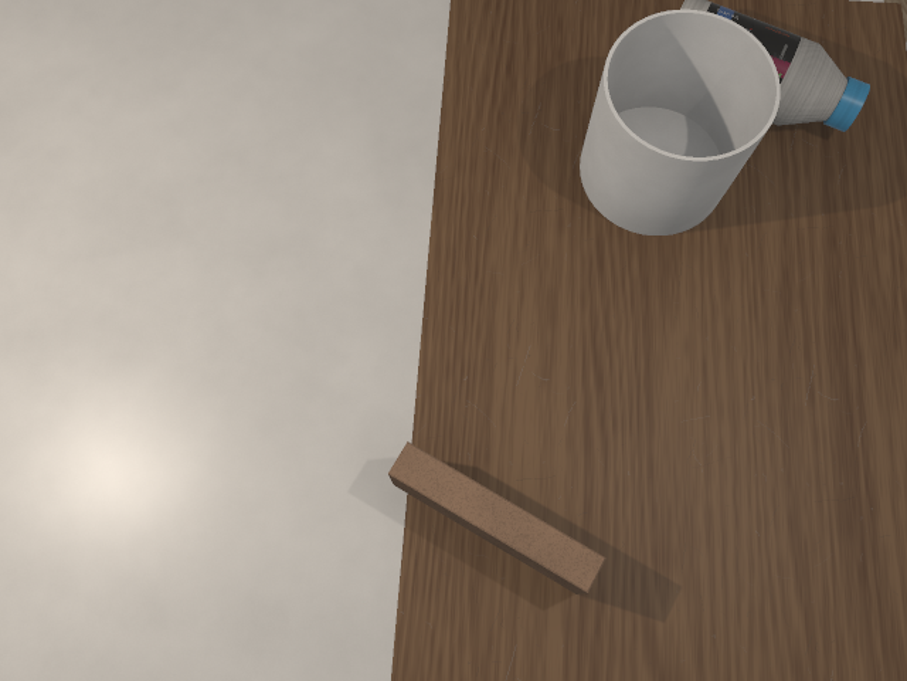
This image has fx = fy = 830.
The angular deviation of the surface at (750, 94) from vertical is 0°.
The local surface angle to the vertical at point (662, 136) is 90°.
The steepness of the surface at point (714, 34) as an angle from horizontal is 90°.
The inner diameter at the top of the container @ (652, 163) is 8.9 centimetres.
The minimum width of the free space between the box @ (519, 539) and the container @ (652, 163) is 18.6 centimetres.
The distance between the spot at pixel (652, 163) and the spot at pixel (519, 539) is 20.6 centimetres.
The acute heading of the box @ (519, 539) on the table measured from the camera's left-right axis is 30°.
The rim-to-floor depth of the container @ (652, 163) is 8.9 centimetres.
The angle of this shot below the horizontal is 72°.
